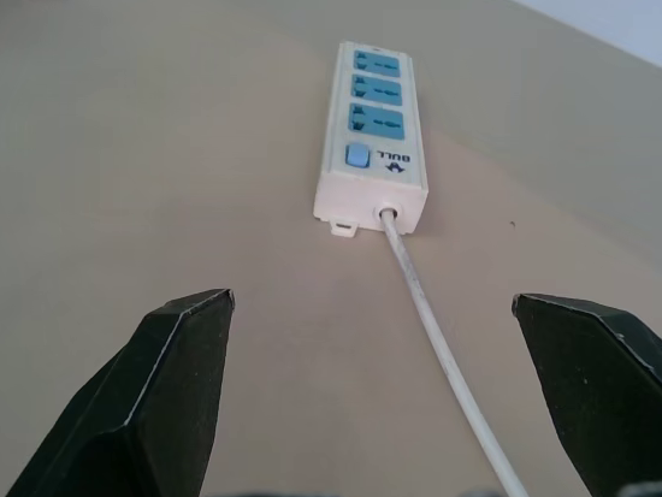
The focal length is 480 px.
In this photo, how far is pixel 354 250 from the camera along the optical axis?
263 millimetres

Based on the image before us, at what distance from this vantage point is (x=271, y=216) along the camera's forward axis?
27.0 centimetres

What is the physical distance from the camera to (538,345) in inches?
3.66

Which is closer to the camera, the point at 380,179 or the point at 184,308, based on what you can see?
the point at 184,308

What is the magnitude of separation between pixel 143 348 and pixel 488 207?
0.283 m

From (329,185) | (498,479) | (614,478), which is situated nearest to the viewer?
(614,478)

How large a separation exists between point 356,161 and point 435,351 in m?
0.103

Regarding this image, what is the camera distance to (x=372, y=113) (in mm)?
288

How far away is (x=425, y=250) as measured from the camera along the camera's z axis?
27.4 cm

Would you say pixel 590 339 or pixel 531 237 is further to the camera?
pixel 531 237

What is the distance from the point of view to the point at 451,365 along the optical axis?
0.216m

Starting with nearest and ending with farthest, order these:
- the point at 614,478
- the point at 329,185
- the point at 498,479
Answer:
1. the point at 614,478
2. the point at 498,479
3. the point at 329,185

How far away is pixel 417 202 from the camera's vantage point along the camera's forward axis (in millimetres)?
252

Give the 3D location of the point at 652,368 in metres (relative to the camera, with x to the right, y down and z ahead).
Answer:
(0.044, 0.016, 0.063)

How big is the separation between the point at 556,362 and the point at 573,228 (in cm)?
26.8

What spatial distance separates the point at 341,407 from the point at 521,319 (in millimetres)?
112

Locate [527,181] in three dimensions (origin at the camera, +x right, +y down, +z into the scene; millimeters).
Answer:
(145, -50, 348)

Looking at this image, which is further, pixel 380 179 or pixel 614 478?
pixel 380 179

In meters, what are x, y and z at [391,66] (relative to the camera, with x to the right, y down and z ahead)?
(0.043, -0.128, 0.337)

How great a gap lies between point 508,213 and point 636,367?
266 millimetres

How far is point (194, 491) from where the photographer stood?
0.243 ft

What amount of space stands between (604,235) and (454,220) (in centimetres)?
11.4

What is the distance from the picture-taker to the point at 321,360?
0.208 metres
